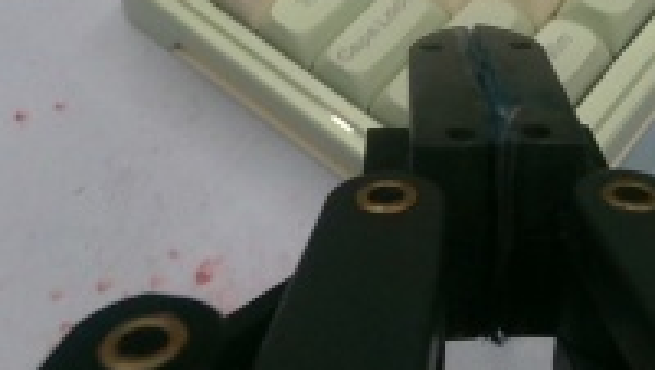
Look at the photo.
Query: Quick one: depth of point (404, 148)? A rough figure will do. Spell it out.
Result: ten centimetres
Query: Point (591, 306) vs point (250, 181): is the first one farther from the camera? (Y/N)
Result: N
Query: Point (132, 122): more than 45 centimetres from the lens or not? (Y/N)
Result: N
